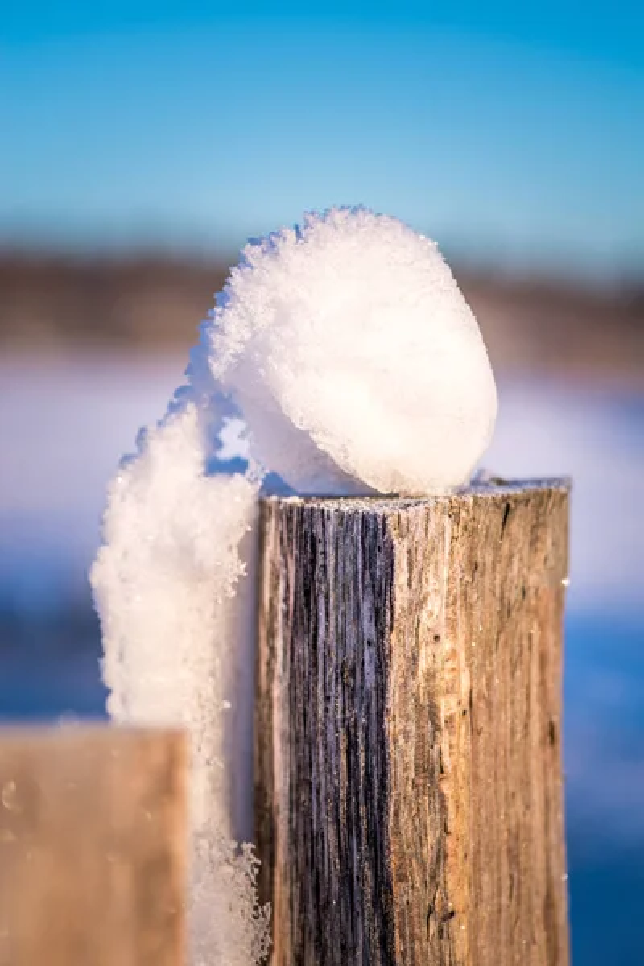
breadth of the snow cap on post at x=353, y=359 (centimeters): 9.5
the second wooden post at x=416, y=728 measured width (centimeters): 10.8
